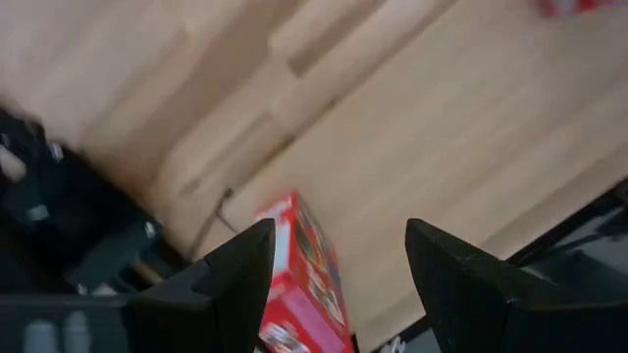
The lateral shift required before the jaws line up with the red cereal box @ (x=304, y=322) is 16 mm to the left.
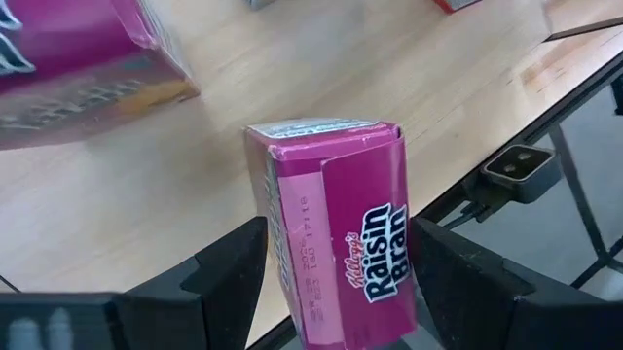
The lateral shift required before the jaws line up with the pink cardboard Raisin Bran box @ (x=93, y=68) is 62 mm to the left.
